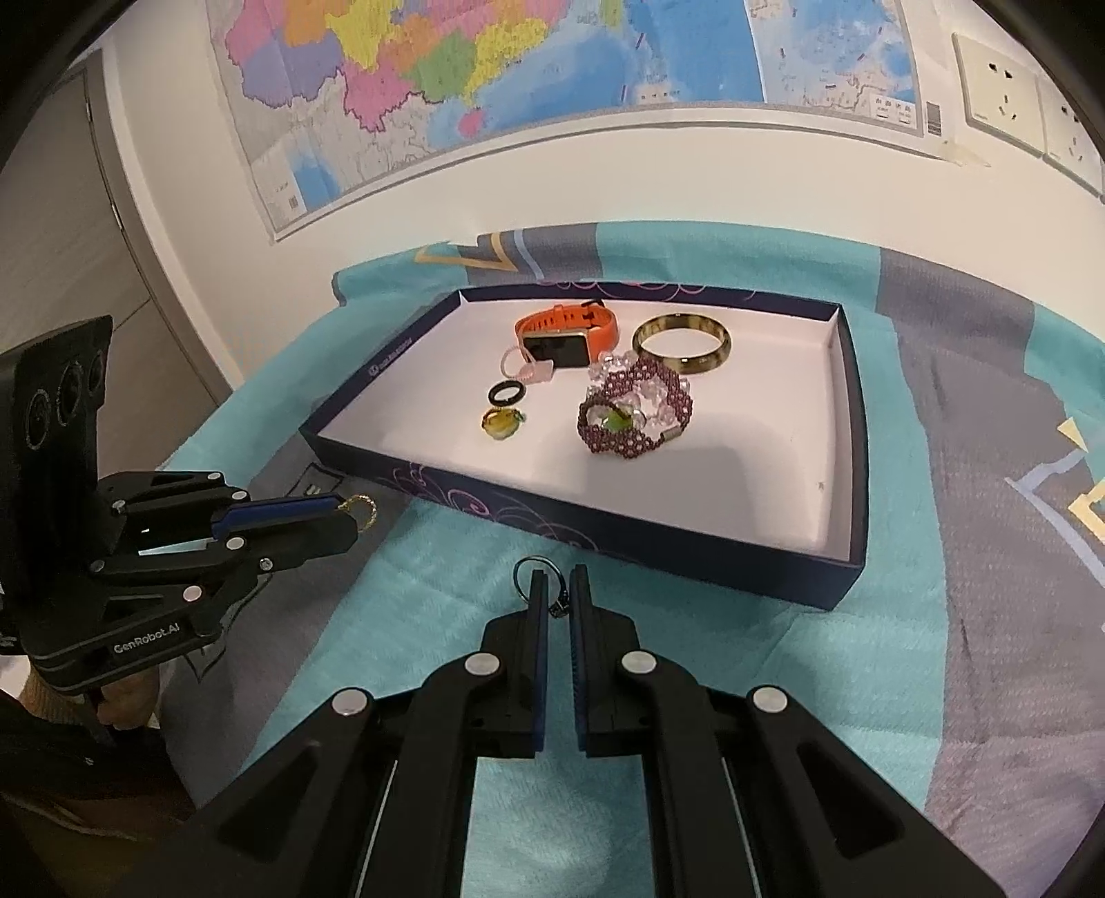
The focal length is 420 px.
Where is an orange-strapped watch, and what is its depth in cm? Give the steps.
Location: (570, 335)
Endpoints: (518, 341), (617, 330)
Size in the image = √((617 - 518)² + (341 - 330)²) = 100 px
Real size ≈ 6.1 cm
Distance = focal length · real size / size in the image = 420 · 6.1 / 100 = 25.6 cm
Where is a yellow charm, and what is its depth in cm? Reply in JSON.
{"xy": [501, 422], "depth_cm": 22.1}
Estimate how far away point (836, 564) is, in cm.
10.4
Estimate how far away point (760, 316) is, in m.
0.231
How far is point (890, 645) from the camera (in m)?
0.106
